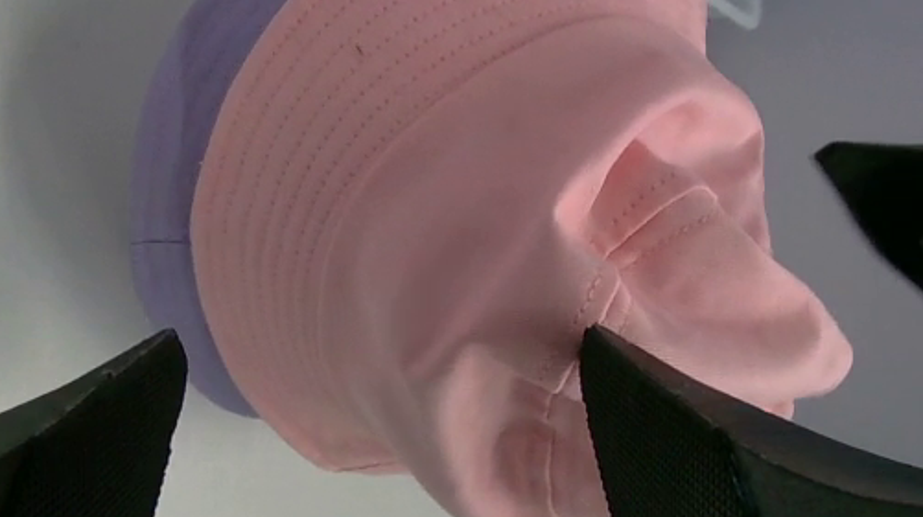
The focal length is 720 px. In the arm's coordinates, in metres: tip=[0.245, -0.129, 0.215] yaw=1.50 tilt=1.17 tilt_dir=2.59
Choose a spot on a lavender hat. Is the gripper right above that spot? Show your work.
Lavender hat: at (188, 177)
Where the gripper would land: (8, 329)
Gap right in the image ≈ 0.006 m
Gap up in the image ≈ 0.047 m
Image right, in the arm's axes = (cos(yaw), sin(yaw)) = (cos(1.50), sin(1.50)) = (0.071, 0.997)
Image up, in the arm's axes = (-sin(yaw), cos(yaw)) = (-0.997, 0.071)
Move = gap right × image right + gap up × image up = 0.006 × (0.071, 0.997) + 0.047 × (-0.997, 0.071) = (-0.046, 0.009) m
New position = tip + move = (0.245, -0.129) + (-0.046, 0.009) = (0.199, -0.120) m
Distance to move = √((-0.046)² + 0.009²) = 0.047 m
Lined up (within 0.02 m)? 0.047 ≥ 0.02, so no
